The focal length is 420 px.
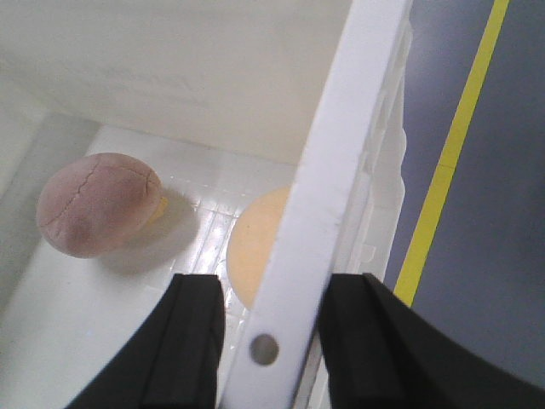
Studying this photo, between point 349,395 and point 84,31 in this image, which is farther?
point 84,31

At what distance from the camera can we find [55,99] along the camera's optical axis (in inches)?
15.97

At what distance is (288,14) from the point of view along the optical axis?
8.18 inches

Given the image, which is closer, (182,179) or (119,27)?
(119,27)

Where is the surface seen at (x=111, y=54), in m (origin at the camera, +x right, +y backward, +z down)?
(-0.109, -0.288, -0.092)

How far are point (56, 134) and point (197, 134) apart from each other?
0.561 feet

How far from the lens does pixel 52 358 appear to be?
340mm

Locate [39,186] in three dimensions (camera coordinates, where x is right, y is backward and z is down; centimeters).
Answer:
(-22.0, -40.2, -0.4)

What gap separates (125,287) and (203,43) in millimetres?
198

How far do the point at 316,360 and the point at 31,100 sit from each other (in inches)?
16.78

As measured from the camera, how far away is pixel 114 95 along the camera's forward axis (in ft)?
1.143

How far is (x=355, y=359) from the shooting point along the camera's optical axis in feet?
0.266

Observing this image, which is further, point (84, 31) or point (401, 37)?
point (84, 31)

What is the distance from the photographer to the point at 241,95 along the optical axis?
0.274 m

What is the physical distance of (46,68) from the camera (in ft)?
1.113

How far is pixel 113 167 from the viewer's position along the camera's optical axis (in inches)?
12.58

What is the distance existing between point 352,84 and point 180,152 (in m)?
0.285

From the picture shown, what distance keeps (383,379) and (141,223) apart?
0.287 metres

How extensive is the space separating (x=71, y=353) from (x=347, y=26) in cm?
33.0

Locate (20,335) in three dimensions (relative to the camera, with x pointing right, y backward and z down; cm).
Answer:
(-20.8, -35.2, 12.0)

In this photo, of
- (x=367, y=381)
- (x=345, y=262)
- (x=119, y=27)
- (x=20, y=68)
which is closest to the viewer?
(x=367, y=381)

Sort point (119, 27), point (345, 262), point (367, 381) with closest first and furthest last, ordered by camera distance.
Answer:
1. point (367, 381)
2. point (345, 262)
3. point (119, 27)

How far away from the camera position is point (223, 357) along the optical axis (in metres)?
0.344
